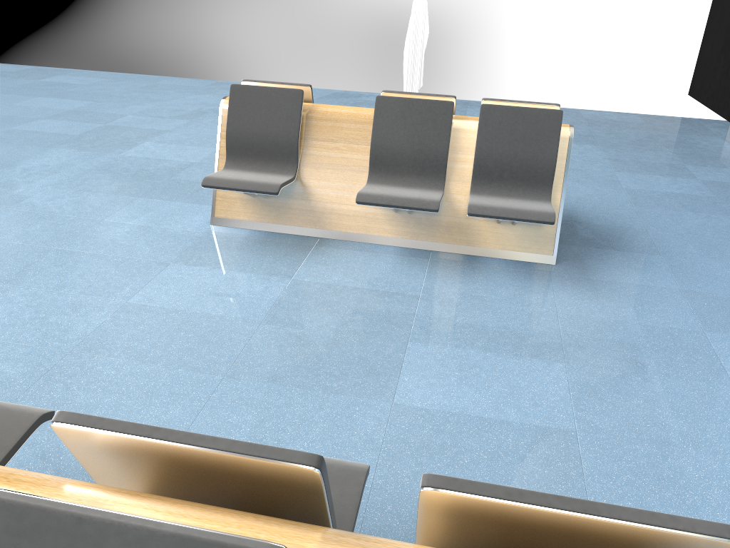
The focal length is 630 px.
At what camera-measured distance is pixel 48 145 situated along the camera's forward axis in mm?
5854

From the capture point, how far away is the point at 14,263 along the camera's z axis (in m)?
3.63

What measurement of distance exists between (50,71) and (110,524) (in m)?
10.2

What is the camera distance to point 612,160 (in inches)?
245

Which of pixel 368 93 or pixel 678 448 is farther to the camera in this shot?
pixel 368 93

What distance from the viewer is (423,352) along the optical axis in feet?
9.77

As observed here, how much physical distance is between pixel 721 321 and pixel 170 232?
3.30 metres

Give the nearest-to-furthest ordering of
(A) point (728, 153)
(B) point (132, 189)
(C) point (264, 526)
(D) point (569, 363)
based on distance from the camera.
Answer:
(C) point (264, 526)
(D) point (569, 363)
(B) point (132, 189)
(A) point (728, 153)

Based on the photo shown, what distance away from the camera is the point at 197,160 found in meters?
5.64

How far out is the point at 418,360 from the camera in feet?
9.55

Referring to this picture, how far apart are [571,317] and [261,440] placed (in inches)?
71.3

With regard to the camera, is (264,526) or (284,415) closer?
(264,526)

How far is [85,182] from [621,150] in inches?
204

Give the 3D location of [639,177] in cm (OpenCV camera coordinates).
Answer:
(249, -88, 575)

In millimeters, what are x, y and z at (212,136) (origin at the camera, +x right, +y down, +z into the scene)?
(-1544, -1392, 6413)

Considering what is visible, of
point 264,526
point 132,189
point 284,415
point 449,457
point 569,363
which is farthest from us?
point 132,189

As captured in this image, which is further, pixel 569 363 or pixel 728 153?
pixel 728 153

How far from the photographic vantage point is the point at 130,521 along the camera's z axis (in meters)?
0.91

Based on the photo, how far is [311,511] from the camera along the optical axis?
1.17 metres

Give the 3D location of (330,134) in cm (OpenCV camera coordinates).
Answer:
(-22, -90, 410)

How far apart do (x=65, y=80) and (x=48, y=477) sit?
9.09 metres

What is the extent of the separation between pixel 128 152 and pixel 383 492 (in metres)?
4.63

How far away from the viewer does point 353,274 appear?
369 centimetres
